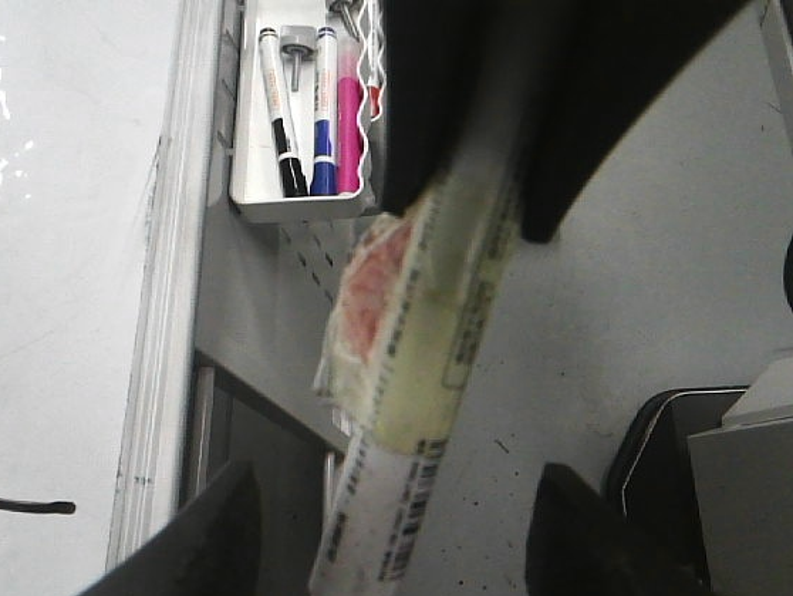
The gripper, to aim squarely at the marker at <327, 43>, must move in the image up.
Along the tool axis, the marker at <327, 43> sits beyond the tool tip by 423 millimetres.
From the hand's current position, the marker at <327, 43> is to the left.
